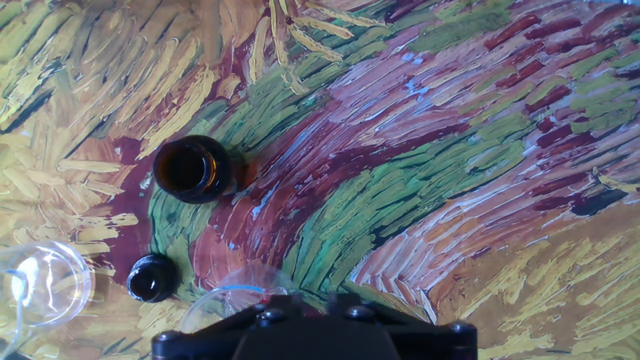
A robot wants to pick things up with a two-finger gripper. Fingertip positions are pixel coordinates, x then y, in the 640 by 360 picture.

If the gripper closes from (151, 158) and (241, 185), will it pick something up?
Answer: Yes

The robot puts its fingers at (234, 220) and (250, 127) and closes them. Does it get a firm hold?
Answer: No

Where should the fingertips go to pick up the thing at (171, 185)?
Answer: [[195, 217], [204, 123]]

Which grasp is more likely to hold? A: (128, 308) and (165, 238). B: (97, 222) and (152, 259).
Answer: A

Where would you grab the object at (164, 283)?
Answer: [[126, 260], [182, 295]]

